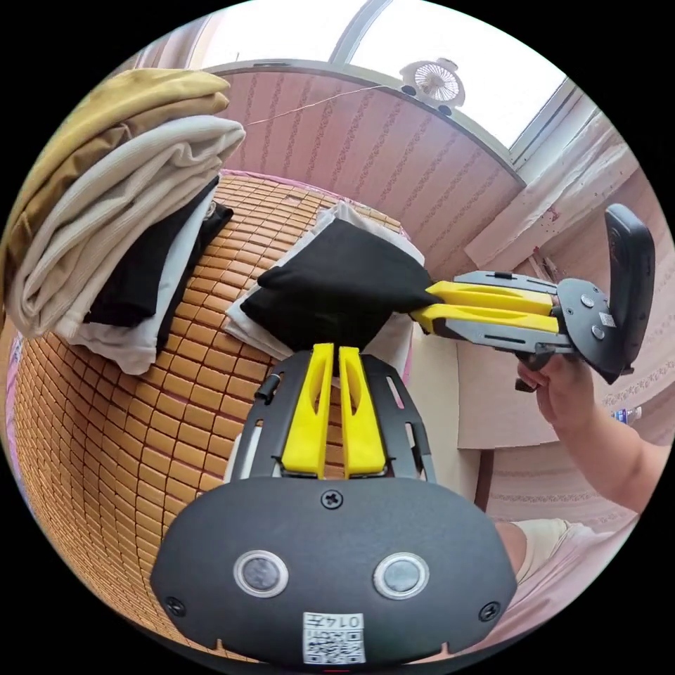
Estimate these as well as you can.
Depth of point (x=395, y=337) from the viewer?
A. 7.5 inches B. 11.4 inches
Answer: B
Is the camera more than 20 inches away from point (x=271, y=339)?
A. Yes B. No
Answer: B
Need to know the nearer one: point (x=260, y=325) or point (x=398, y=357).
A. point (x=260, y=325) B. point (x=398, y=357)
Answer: A
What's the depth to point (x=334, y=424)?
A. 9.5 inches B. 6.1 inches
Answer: A
